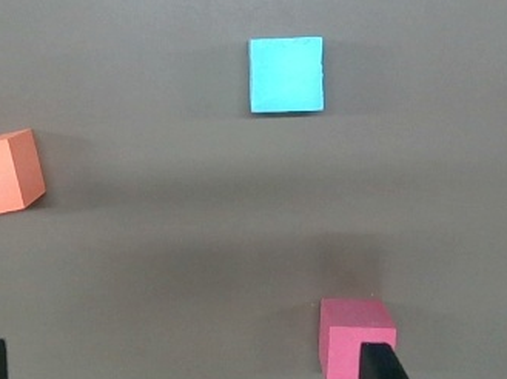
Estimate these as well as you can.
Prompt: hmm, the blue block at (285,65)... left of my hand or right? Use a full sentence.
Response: Aligning the TCP with the blue block at (285,65) requires a shift to the right.

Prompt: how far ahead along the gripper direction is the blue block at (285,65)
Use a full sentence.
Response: The fingertips would come level with the blue block at (285,65) after a forward move of 33.5cm.

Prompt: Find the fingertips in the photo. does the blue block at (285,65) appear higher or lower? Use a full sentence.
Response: In the photo, the blue block at (285,65) appears higher than the fingertips.

